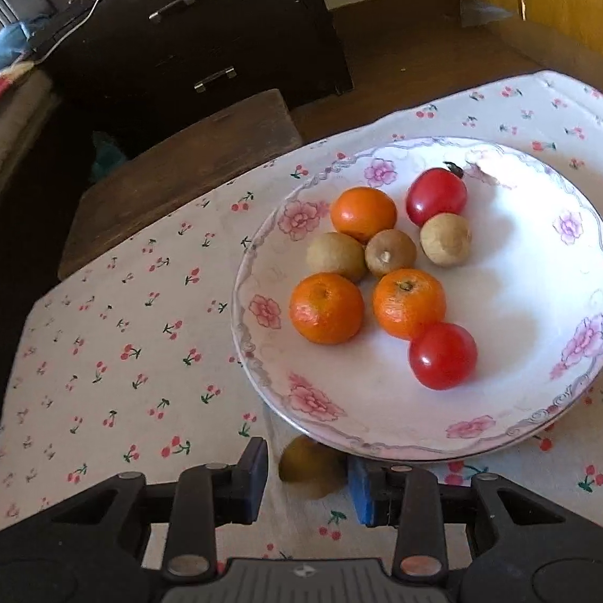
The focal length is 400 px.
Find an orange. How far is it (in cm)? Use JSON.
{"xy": [325, 307], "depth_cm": 17.6}
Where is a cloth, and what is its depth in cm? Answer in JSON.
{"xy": [127, 374], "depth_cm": 24.5}
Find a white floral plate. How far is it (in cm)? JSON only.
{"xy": [537, 290], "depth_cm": 16.3}
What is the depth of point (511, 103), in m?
0.235
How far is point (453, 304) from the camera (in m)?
0.179
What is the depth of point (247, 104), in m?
0.369
